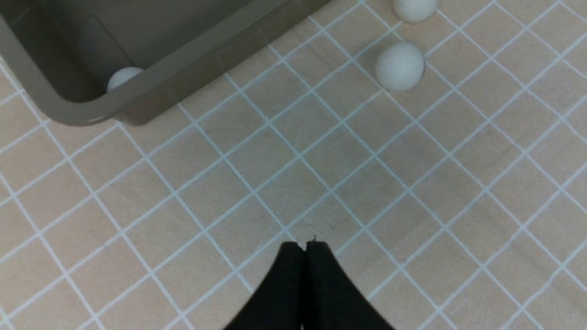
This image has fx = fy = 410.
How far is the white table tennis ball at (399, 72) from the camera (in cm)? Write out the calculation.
Actual size ~ 3.8 cm
Opposite edges: (399, 42), (399, 90)
Apparent size = 90 - 42 = 48 px
Depth = focal length * actual size / apparent size = 410 * 3.8 / 48 = 32.5 cm
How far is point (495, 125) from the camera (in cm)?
35.2
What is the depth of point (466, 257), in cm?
31.6
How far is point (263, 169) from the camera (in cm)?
33.5
